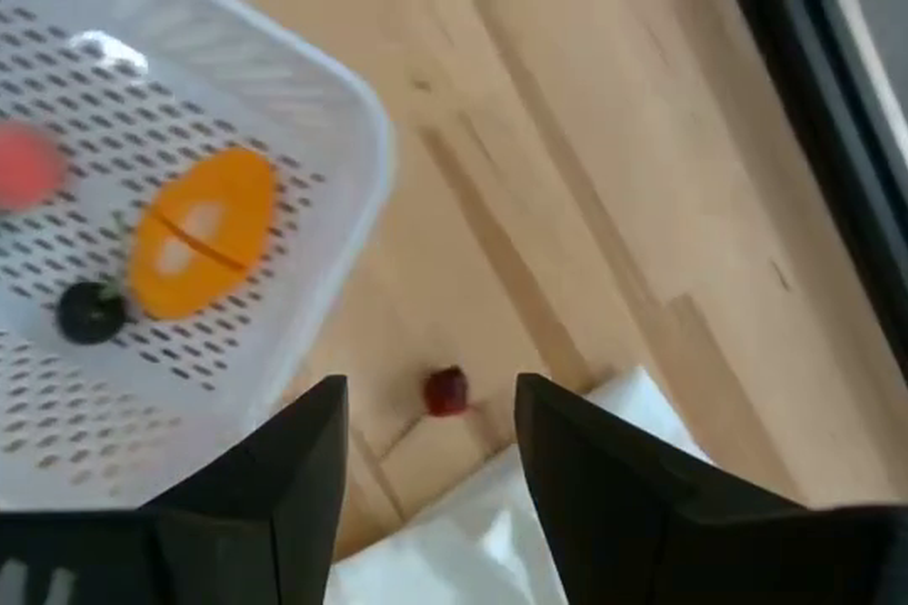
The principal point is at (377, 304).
What move, in cm along the camera axes (x right, y up, z backward), would bring the gripper's fingertips exactly to the dark cherry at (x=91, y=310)? -> [-12.5, 1.6, -10.1]
Please report the offset of the small pink ball from the fingertips as a signed x, y, z triple in cm along the camera axes x right, y up, z backward. -> [-14.7, 7.0, -8.8]
